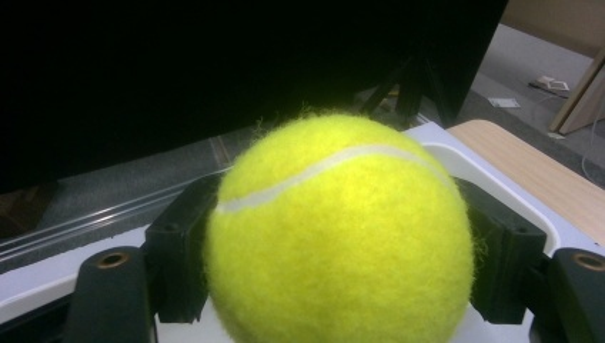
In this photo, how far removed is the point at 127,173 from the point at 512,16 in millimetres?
1883

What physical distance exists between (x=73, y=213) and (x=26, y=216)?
0.134 metres

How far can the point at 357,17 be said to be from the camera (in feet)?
3.562

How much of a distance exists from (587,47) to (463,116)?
1.645ft

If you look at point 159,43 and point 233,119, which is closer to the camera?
point 159,43

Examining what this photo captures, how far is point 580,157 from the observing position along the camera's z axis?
4.279 feet

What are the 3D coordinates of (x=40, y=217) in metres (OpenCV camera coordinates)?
(-0.974, 0.170, 1.148)

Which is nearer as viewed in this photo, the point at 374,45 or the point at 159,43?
the point at 159,43

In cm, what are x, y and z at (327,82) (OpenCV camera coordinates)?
(10.7, -36.9, 127.0)

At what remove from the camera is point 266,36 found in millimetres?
1006

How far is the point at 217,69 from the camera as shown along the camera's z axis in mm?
1025

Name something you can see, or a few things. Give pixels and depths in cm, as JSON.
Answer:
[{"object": "tennis ball", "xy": [338, 233], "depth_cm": 4.9}]

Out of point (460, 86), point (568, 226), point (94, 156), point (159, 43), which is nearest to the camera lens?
point (568, 226)

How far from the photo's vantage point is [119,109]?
3.235 feet

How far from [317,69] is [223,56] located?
0.373 m

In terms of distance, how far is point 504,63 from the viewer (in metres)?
1.914

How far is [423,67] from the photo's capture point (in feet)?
4.293

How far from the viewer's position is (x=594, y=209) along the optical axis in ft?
1.033
